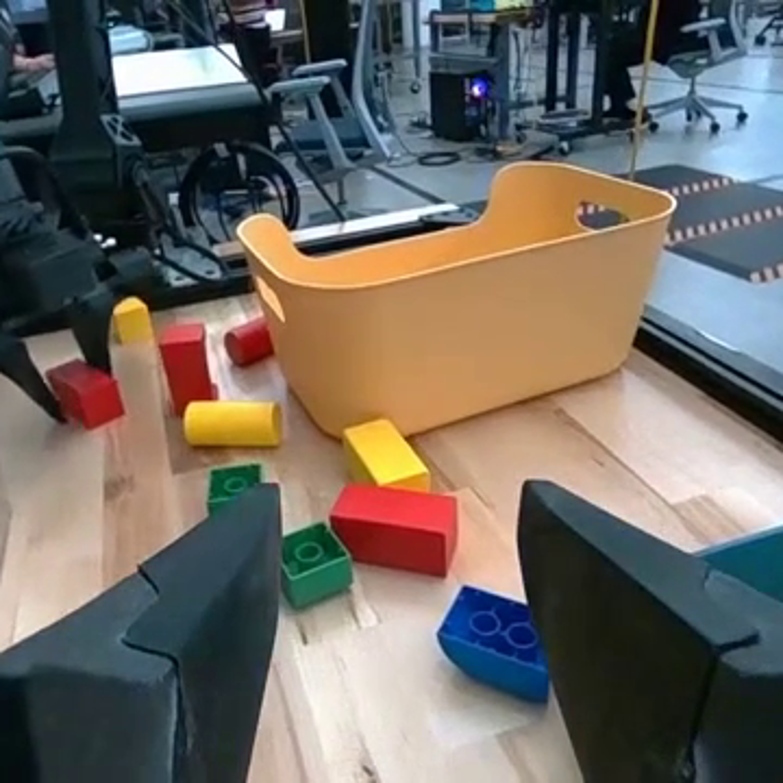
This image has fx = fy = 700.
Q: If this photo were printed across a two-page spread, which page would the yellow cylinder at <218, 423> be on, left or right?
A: left
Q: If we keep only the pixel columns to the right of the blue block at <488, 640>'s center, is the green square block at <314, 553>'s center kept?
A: no
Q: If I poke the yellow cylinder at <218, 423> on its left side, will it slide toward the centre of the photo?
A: yes
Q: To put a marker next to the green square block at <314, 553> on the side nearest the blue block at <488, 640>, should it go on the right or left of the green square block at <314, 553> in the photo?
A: right
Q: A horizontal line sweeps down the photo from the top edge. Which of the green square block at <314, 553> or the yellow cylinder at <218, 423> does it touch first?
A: the yellow cylinder
